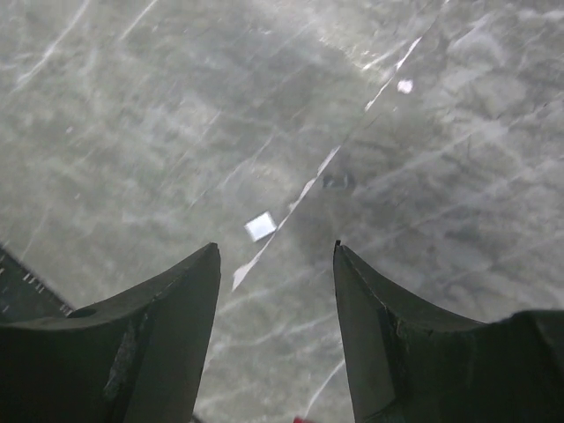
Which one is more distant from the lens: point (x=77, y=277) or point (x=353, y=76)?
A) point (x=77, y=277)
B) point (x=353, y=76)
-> A
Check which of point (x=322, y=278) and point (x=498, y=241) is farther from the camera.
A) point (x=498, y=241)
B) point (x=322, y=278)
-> B
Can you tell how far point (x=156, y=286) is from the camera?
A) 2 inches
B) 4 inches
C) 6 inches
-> B
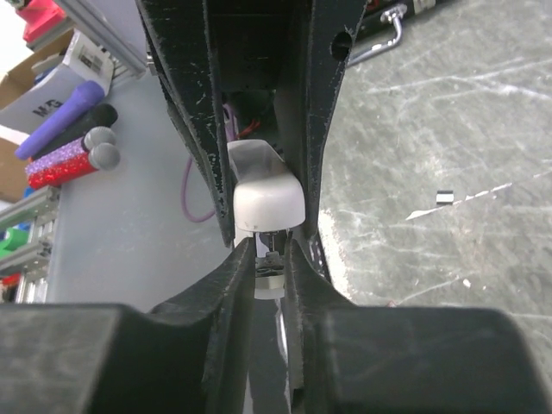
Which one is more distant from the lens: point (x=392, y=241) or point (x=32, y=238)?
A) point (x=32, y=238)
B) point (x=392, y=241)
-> A
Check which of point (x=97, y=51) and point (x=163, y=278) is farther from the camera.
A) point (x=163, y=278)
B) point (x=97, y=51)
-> B
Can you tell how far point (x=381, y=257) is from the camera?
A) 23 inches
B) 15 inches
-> B
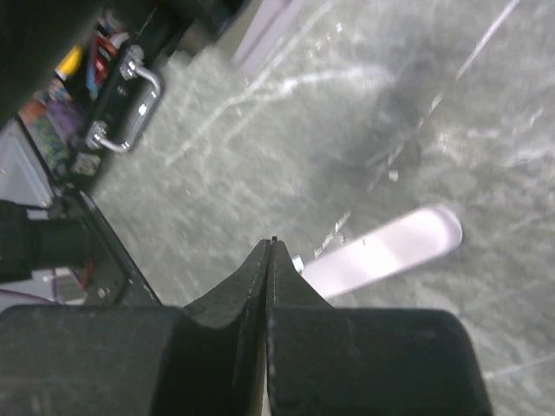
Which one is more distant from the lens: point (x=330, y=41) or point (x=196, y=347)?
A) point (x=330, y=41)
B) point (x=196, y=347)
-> A
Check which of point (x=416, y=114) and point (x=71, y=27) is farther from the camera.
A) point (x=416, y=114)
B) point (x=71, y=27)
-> A
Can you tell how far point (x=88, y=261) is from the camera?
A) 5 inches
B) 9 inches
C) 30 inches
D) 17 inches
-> D
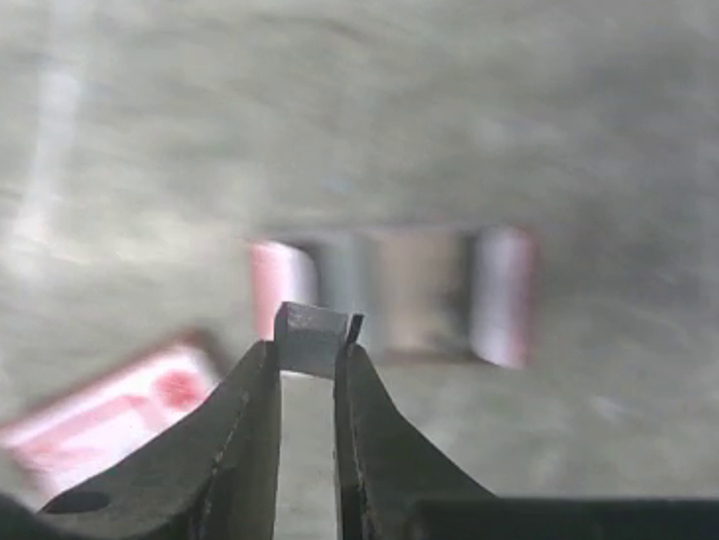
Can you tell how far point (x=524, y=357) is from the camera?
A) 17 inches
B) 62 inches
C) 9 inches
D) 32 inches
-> C
